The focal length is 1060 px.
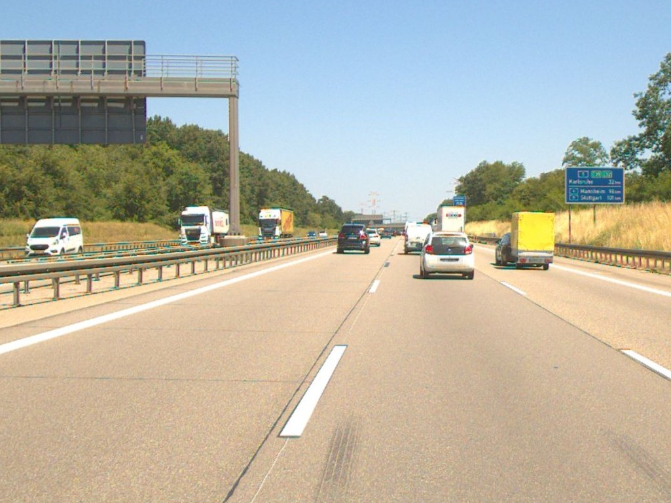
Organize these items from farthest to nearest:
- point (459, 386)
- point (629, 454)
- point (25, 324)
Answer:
point (25, 324)
point (459, 386)
point (629, 454)

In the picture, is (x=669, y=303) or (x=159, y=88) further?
(x=159, y=88)

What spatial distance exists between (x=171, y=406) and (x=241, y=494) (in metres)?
2.94

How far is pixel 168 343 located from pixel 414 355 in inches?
127

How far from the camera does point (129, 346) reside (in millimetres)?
13157

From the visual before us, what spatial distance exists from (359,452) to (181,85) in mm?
42487

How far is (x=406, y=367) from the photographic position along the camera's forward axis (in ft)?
37.6

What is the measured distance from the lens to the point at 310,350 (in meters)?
12.9

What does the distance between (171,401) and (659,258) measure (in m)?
40.6

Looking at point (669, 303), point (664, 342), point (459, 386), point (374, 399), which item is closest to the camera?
point (374, 399)

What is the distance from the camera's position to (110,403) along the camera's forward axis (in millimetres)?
9075

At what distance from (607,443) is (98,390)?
4.60 m

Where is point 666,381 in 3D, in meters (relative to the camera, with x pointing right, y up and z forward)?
(3.32, -1.25, 10.38)

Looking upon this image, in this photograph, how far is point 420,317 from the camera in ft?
58.3

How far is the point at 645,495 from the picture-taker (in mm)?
5873

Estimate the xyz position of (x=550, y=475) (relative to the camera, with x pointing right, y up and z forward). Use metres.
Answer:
(1.32, -1.31, 6.44)

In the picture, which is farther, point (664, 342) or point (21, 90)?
point (21, 90)

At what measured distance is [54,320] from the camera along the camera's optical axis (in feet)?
55.3

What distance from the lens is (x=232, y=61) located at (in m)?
47.8

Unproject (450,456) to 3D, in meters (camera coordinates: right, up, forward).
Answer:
(0.77, -1.31, 7.08)

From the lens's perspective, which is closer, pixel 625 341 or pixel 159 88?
pixel 625 341

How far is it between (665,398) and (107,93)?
139 feet

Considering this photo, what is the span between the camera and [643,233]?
53.4 m
